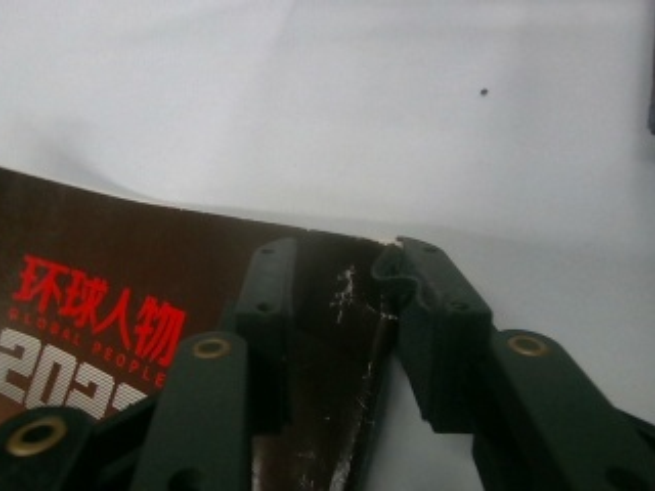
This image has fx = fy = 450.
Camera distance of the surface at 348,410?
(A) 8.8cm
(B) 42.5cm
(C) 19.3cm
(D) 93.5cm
A
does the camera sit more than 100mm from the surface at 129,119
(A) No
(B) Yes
B
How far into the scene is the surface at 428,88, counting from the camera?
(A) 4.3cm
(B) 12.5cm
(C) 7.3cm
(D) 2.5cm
B
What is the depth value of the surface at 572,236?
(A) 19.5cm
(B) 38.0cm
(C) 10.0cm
C
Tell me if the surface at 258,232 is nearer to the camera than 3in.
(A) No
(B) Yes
A
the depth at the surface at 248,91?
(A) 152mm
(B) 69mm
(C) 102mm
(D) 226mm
A
